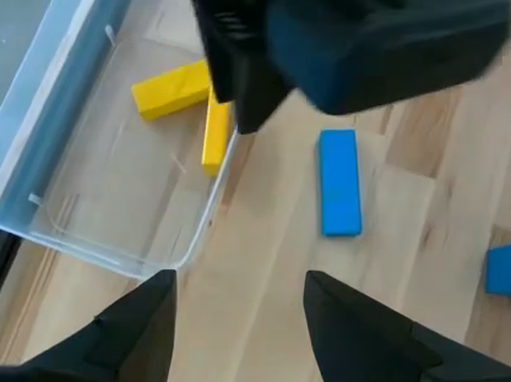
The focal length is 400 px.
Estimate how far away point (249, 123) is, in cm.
19.0
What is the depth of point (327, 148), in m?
0.283
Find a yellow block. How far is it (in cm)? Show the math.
Pixel: (174, 89)
Edges: (167, 73), (181, 110)
Size in the image = sqrt((181 - 167)^2 + (110 - 73)^2) = 40 px
True size: about 2.9 cm
Distance = focal length * true size / size in the image = 400 * 2.9 / 40 = 29.0 cm
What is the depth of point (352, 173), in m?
0.277
